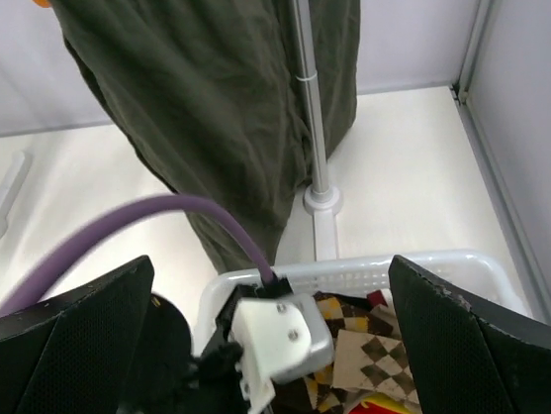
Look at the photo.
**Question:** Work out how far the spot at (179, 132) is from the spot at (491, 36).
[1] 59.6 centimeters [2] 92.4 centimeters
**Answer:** 1

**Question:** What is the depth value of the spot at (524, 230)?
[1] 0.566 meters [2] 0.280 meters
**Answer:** 1

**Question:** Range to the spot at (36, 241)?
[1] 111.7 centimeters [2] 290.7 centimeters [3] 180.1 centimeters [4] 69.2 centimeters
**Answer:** 4

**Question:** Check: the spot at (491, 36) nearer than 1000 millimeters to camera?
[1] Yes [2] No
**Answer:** 1

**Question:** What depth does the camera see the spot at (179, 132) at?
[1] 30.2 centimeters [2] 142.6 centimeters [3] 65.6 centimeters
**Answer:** 1

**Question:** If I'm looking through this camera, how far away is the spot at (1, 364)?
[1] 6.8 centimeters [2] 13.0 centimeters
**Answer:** 1

